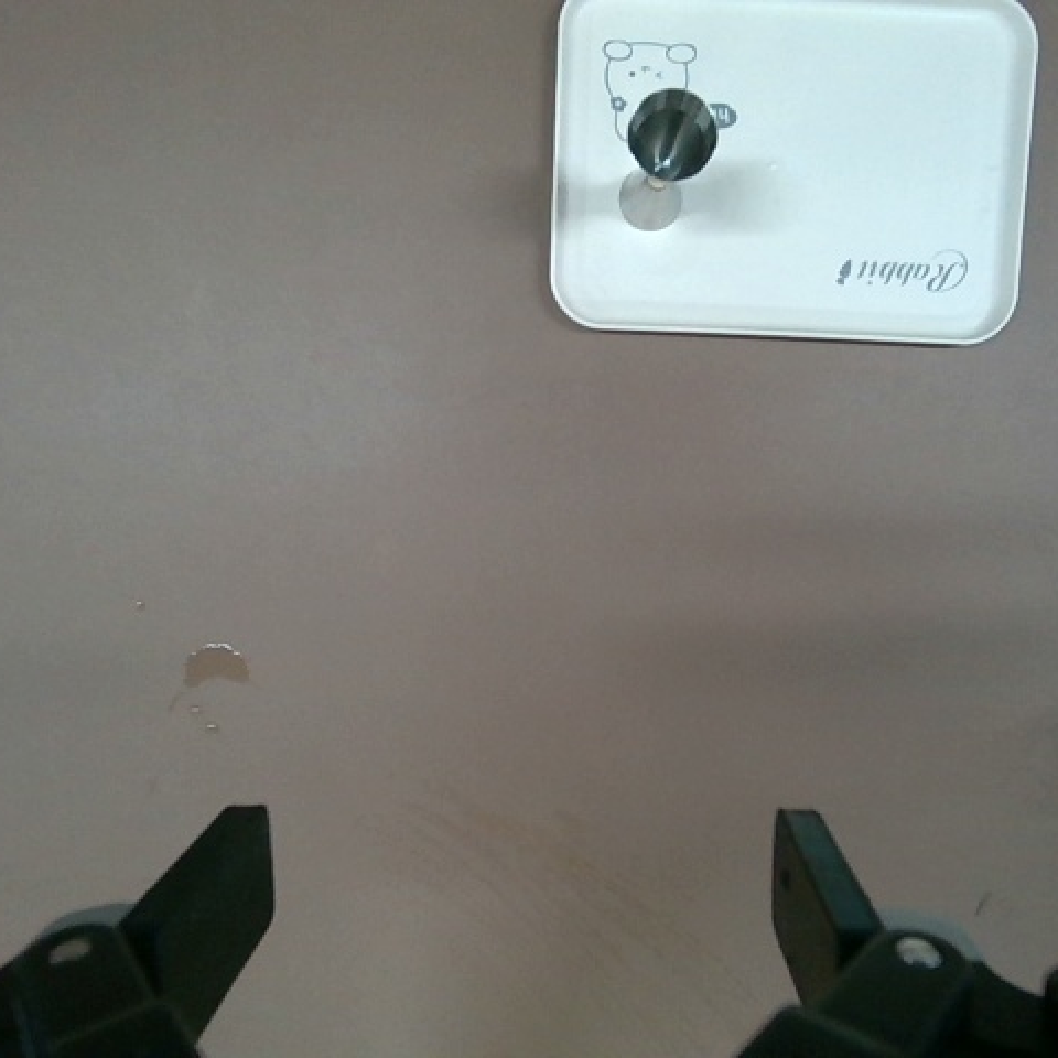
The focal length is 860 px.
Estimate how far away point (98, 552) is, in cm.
57.3
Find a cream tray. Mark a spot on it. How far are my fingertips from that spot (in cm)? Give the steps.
Where the fingertips would meet: at (522, 861), depth ≈ 16.4 cm
Cream tray: at (898, 133), depth ≈ 55.4 cm
Ahead = object depth − fingertip depth = 55.4 − 16.4 = 39.0 cm
Right of the fingertips ≈ 22.1 cm
Down from the fingertips ≈ -32.7 cm
Distance = √(ahead² + right² + down²) = √(39.0² + 22.1² + (-32.7)²) = 55.5 cm
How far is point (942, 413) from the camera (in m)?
0.576
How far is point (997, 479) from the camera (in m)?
0.582
